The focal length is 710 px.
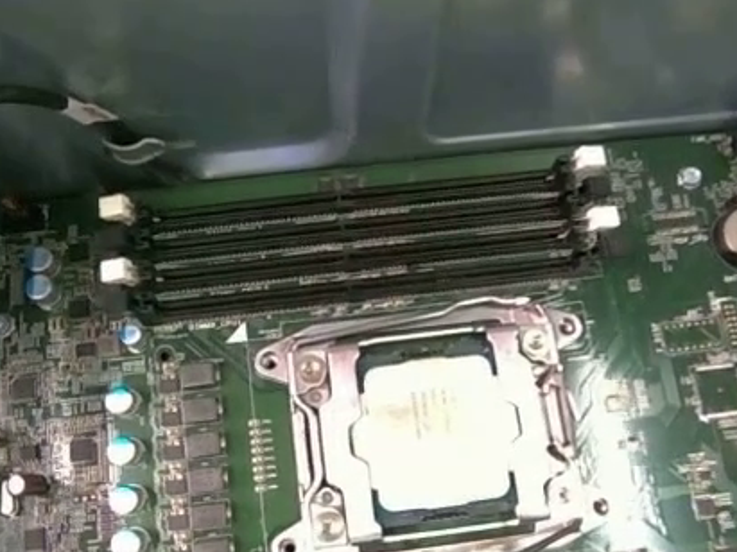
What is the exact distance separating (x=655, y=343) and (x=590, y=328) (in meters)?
0.02

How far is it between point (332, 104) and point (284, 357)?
0.254ft

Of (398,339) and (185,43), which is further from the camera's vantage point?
(398,339)

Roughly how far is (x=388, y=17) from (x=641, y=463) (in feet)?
0.49

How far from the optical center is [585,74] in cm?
21.2

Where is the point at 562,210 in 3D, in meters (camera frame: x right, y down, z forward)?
(0.063, -0.021, 0.234)

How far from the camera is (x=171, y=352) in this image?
8.73 inches

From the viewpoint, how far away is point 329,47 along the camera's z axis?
187mm

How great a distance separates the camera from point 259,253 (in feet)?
0.76

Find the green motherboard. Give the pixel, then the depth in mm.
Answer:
[730, 414], 221 mm

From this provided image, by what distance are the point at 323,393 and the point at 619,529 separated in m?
0.10

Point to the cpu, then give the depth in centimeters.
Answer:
[425, 432], 20.8 centimeters

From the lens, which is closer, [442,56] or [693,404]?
[442,56]

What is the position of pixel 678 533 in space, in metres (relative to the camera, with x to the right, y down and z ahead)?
(0.094, 0.078, 0.209)

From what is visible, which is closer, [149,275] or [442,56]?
[442,56]

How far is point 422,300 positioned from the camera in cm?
22.8

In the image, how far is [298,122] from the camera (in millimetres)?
221

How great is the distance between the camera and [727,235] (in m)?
0.23

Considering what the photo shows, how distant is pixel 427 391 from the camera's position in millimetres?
212
